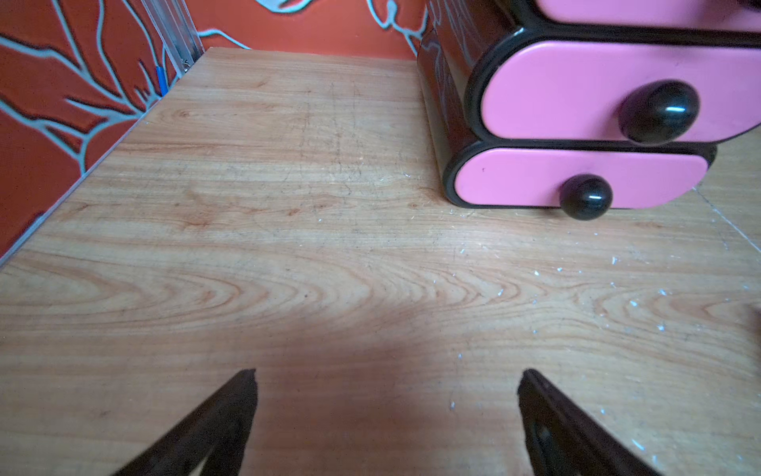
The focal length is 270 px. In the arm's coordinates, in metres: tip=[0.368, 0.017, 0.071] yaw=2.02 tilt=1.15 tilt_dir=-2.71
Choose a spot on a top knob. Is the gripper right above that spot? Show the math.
Top knob: pixel (659, 110)
Going straight down, the gripper lands at: (380, 405)
Error right in the image ≈ 0.136 m
Error up in the image ≈ 0.108 m
Image right, in the arm's axes = (cos(yaw), sin(yaw)) = (cos(2.02), sin(2.02)) = (-0.434, 0.901)
Image up, in the arm's axes = (-sin(yaw), cos(yaw)) = (-0.901, -0.434)
Move = error right * image right + error up * image up = 0.136 * (-0.434, 0.901) + 0.108 * (-0.901, -0.434) = (-0.156, 0.076) m
Target = tip + move = (0.368, 0.017) + (-0.156, 0.076) = (0.212, 0.093) m
Distance to move = sqrt((-0.156)^2 + 0.076^2) = 0.174 m
Lined up (within 0.02 m)? 0.174 >= 0.02, so no
